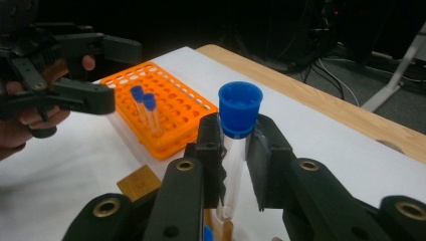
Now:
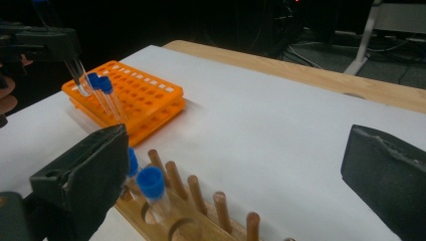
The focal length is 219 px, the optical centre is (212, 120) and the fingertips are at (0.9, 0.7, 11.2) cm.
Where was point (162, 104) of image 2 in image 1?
[197, 123]
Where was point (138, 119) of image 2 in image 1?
[173, 136]
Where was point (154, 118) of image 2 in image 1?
[187, 136]
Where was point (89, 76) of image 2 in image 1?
[134, 91]
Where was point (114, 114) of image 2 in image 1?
[150, 126]
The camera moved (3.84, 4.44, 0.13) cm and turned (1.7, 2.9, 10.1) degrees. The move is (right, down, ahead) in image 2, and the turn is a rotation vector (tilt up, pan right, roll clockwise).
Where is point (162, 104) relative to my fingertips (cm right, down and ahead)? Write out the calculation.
Same point in image 1: (197, 123)
Lens distortion: small
Without the rotation = (197, 123) rotated by (-1.7, -2.9, -10.1) degrees = (187, 133)
Disparity in y = 133 - 104 = 29 px
Pixels from centre = 133 - 120 = 13 px
Depth = (focal length * move down - pixels from centre * move ahead) / disparity = (219 * 4.44 - 13 * 0.13) / 29 = (972.36 - 1.69) / 29 = 970.67 / 29 = 33.5 cm
Right of the camera ~ -7.7 cm
Down from the camera ~ -2.3 cm
From the fingertips = (right, down, depth) - fingertips = (-7.7, -2.3, 33.5) - (0.9, 0.7, 11.2) = (-8.6, -3.0, 22.3) cm
Between the fingers? no
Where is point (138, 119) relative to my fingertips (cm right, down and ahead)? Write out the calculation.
Same point in image 1: (173, 136)
Lens distortion: small
Without the rotation = (173, 136) rotated by (-1.7, -2.9, -10.1) degrees = (165, 150)
Disparity in y = 150 - 119 = 31 px
Pixels from centre = 150 - 120 = 30 px
Depth = (focal length * move down - pixels from centre * move ahead) / disparity = (219 * 4.44 - 30 * 0.13) / 31 = (972.36 - 3.9) / 31 = 968.46 / 31 = 31.2 cm
Right of the camera ~ -10.6 cm
Down from the camera ~ 0.0 cm
From the fingertips = (right, down, depth) - fingertips = (-10.6, 0.0, 31.2) - (0.9, 0.7, 11.2) = (-11.5, -0.7, 20.0) cm
Between the fingers? no
